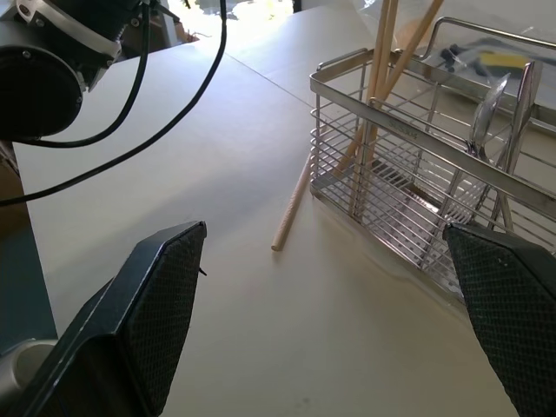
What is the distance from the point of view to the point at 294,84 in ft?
1.88

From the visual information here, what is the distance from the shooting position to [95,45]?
0.24 meters

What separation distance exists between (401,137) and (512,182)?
2.67 inches

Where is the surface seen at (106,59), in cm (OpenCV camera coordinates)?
(-12.2, -10.9, 24.8)

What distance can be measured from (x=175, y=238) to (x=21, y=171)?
46.4 cm

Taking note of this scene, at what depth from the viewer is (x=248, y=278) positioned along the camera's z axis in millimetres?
312

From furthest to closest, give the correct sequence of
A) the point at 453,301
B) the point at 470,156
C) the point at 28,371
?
the point at 28,371, the point at 453,301, the point at 470,156

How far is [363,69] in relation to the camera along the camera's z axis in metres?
0.32

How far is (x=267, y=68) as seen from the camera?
0.62 meters

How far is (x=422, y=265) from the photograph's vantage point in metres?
0.30

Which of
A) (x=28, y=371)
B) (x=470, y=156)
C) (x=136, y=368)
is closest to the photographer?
(x=136, y=368)

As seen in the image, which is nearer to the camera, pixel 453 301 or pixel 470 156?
pixel 470 156

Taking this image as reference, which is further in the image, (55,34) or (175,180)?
(175,180)

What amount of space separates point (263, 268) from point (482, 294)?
0.25 m

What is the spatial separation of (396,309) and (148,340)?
258mm

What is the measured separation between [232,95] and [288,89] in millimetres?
93

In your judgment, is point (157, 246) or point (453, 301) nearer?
point (157, 246)

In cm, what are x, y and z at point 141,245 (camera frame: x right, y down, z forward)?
(-3.1, 0.9, 7.9)

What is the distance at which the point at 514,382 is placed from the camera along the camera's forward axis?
0.231ft

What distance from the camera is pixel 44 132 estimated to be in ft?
0.78

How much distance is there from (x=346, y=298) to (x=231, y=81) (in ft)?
1.46

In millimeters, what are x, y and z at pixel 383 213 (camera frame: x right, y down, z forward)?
(111, 5, 346)

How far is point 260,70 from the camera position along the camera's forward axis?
61.6cm
